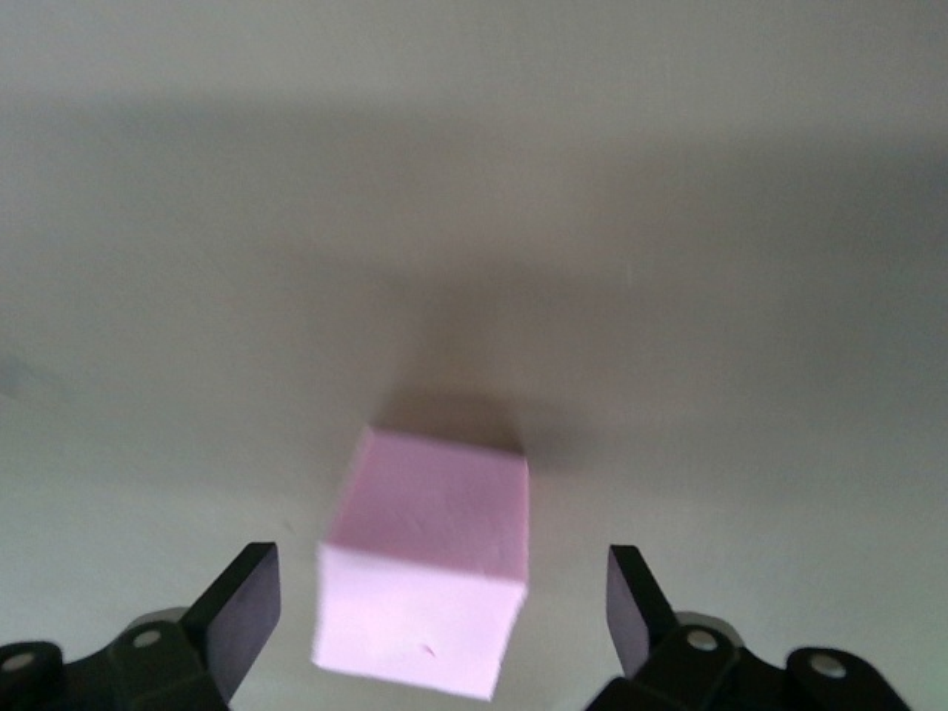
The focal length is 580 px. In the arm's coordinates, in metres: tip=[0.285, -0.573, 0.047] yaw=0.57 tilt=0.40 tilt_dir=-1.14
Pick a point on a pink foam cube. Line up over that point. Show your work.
Pink foam cube: at (430, 576)
Spot straight below the gripper: (444, 568)
Error right in the image ≈ -0.004 m
Error up in the image ≈ 0.000 m
Image right, in the arm's axes = (cos(yaw), sin(yaw)) = (cos(0.57), sin(0.57)) = (0.842, 0.540)
Image up, in the arm's axes = (-sin(yaw), cos(yaw)) = (-0.540, 0.842)
Move = error right × image right + error up × image up = -0.004 × (0.842, 0.540) + 0.000 × (-0.540, 0.842) = (-0.003, -0.002) m
New position = tip + move = (0.285, -0.573) + (-0.003, -0.002) = (0.282, -0.575) m
Length of the move = √((-0.003)² + (-0.002)²) = 0.004 m
Already lined up (within 0.02 m)? 0.004 < 0.02, so yes
